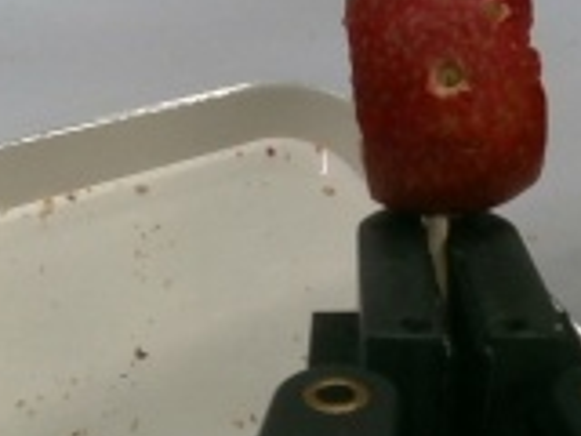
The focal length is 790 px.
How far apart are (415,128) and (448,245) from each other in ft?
0.048

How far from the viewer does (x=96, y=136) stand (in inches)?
8.86

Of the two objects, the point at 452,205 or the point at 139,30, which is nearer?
the point at 452,205

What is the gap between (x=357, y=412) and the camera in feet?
0.222

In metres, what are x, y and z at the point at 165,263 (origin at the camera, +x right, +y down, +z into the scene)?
(-0.033, 0.012, 0.213)

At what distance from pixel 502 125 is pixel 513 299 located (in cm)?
1.7

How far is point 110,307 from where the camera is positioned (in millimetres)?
201

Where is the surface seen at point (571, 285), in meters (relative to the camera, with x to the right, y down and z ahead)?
(0.087, 0.021, 0.237)

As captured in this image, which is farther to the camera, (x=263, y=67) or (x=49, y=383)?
(x=263, y=67)

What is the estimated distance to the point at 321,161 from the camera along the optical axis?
253 mm

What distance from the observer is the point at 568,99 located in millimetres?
311

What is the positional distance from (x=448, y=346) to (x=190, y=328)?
0.131m

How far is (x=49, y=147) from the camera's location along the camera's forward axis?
21.9cm

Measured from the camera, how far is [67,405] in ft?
0.590

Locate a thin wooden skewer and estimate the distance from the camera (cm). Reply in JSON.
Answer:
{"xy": [437, 230], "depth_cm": 8.7}

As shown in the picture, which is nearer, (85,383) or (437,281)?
(437,281)

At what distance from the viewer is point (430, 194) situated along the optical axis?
83 millimetres

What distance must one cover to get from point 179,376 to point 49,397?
1.16 inches
